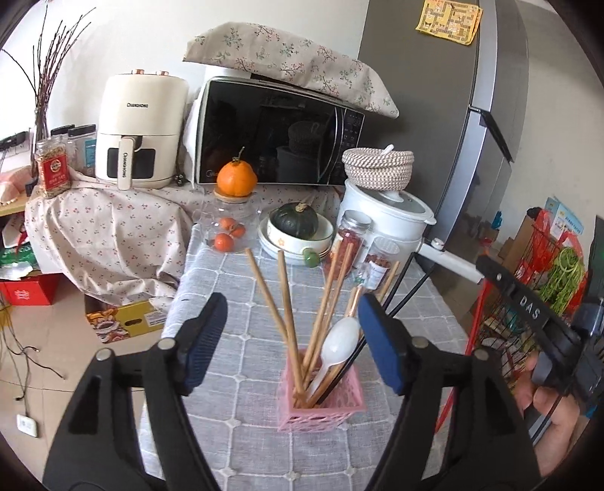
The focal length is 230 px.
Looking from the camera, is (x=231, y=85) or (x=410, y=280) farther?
(x=410, y=280)

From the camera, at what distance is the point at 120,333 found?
505 mm

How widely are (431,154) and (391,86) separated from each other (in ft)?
1.03

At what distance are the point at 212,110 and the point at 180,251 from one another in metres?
0.34

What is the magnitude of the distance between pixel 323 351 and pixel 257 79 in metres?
0.52

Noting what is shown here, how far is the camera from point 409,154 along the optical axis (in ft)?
1.47

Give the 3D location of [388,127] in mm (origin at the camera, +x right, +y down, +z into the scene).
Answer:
(353, -400, 725)

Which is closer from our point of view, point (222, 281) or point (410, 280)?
point (222, 281)

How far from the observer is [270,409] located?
24.0 cm

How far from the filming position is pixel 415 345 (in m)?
0.07

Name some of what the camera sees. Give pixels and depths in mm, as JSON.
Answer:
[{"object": "grey cloth", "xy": [242, 340], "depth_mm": 324}, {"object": "white spoon", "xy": [336, 347], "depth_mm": 210}]

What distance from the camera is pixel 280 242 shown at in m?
0.49

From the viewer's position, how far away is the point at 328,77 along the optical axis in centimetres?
47.6

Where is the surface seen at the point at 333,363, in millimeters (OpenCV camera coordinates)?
(42, 128, 211)

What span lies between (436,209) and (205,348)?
2.409 feet

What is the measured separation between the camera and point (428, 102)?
0.56 metres

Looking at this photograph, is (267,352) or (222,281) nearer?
(267,352)

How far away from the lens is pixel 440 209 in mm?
605
